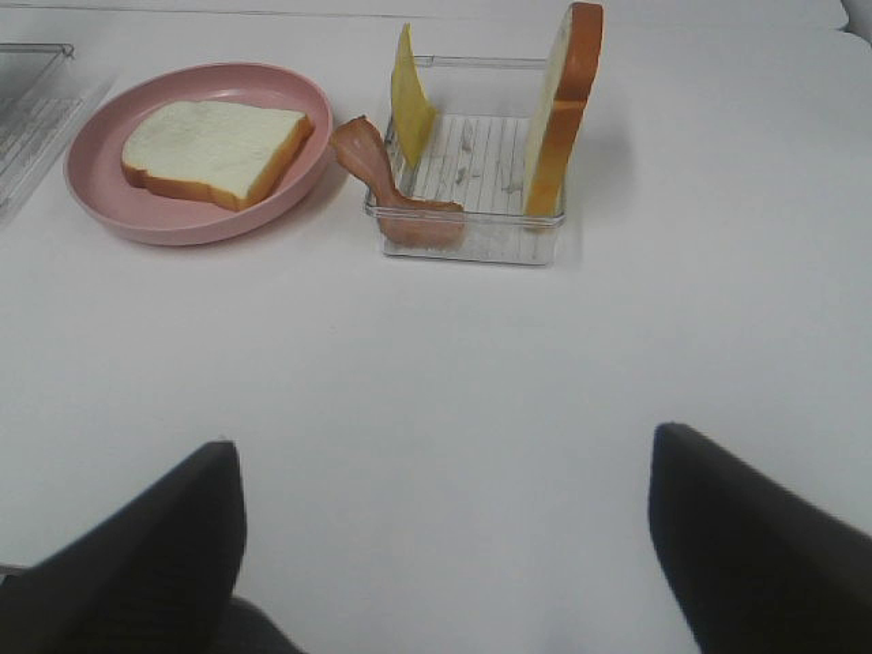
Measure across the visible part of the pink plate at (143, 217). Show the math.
Physical size ≈ 20.0 cm
Opposite edges: (71, 191), (332, 117)
Size in the image = √((332 − 71)² + (191 − 117)²) = 271 px
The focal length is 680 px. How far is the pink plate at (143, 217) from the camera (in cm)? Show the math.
Distance = focal length × physical size ÷ size in the image = 680 × 20.0 ÷ 271 = 50.2 cm
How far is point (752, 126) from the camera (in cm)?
55.6
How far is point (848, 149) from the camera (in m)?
0.531
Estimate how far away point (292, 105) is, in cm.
58.0
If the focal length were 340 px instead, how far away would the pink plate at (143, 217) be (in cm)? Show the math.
Distance = focal length × physical size ÷ size in the image = 340 × 20.0 ÷ 271 = 25.1 cm
